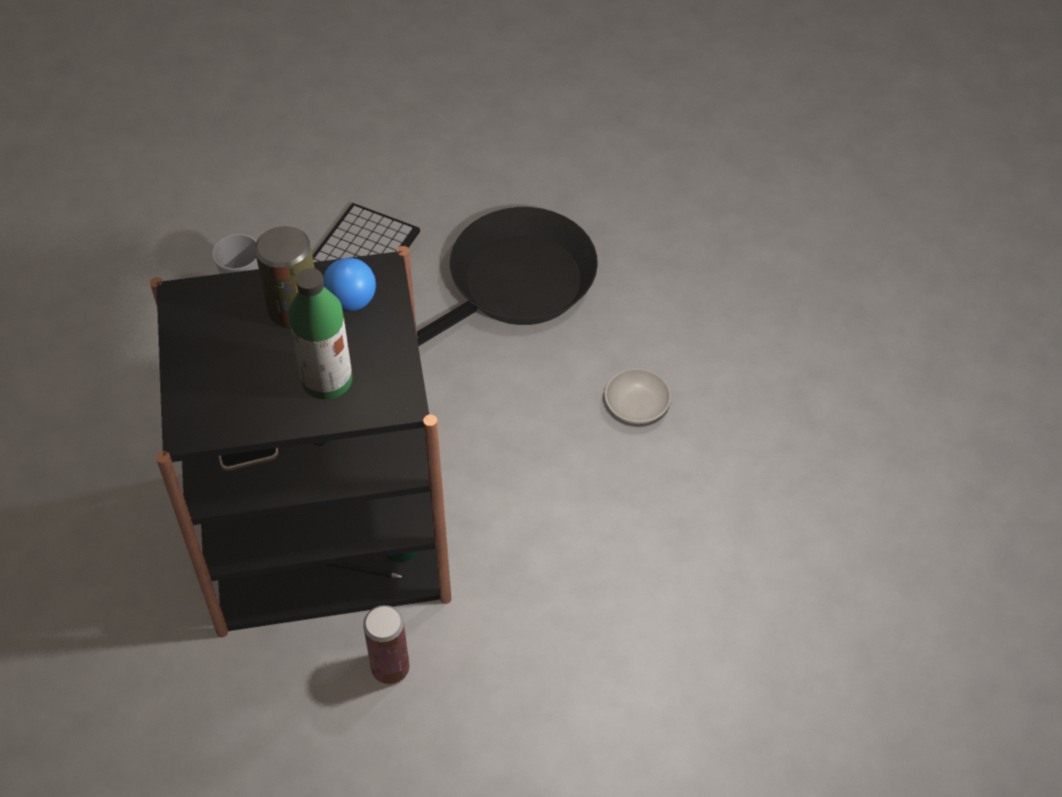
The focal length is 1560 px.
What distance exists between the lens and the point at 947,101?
2800mm

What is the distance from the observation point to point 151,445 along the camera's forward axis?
2357 mm

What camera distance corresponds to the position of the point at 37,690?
2120 mm

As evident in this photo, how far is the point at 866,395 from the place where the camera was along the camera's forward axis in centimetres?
241.5

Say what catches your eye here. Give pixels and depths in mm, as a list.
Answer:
- bottle [319, 337]: 1771 mm
- ball [350, 282]: 1896 mm

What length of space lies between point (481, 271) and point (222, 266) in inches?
16.61

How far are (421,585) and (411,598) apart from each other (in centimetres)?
2.4

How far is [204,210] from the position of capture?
2641mm

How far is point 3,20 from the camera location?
292.2 centimetres

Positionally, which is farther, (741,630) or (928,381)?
(928,381)

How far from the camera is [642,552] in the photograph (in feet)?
7.380

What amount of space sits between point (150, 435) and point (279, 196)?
1.699 feet

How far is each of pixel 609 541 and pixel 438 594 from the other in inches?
10.32

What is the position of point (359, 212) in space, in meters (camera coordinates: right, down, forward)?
(-0.288, -0.312, 2.615)

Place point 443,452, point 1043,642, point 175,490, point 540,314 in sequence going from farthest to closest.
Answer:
1. point 540,314
2. point 443,452
3. point 1043,642
4. point 175,490

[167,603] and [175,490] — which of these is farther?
[167,603]

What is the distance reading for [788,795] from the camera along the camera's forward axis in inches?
80.10

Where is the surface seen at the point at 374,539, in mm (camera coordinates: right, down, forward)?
(-209, 189, 2081)
